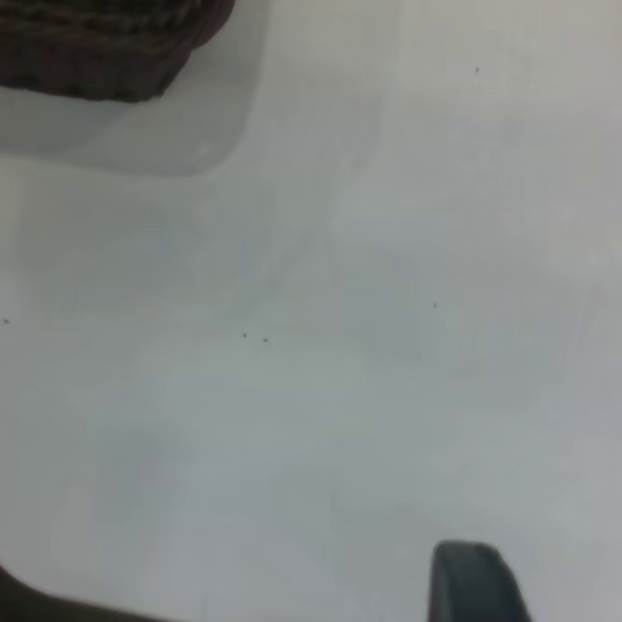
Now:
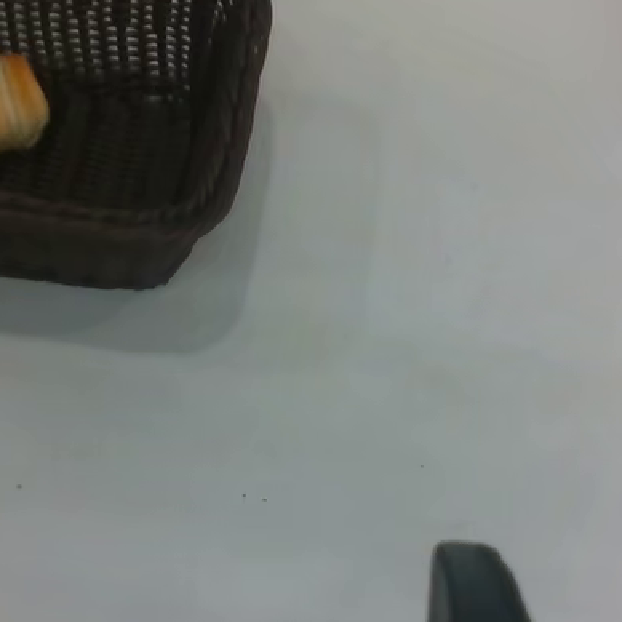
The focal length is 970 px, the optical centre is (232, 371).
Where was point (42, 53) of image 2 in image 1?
out of view
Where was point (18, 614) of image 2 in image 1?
[9, 451]
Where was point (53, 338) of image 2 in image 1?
[37, 155]
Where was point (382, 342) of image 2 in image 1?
[397, 164]
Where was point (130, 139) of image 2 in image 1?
out of view
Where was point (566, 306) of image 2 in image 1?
[601, 123]
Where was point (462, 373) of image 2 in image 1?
[482, 200]
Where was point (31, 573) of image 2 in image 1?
[21, 409]
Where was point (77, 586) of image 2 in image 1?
[69, 423]
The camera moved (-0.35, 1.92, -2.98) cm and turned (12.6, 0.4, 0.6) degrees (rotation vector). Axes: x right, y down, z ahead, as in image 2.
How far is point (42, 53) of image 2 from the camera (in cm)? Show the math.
Match in image 1: out of view, so can't triangulate
Estimated depth: about 56.7 cm
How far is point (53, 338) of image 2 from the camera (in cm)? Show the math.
Match in image 1: (37, 155)
Lens distortion: small
With the camera's turn undone = (37, 155) rotated by (-12.6, -0.4, -0.6) degrees = (34, 374)
Shift in y = 374 - 338 = 36 px
Pixels from centre = 374 - 371 = 3 px
Depth = (focal length * move down - pixels from centre * move ahead) / shift = (970 * 1.92 - 3 * (-2.98)) / 36 = (1862.4 - (-8.94)) / 36 = 1871.34 / 36 = 52.0 cm
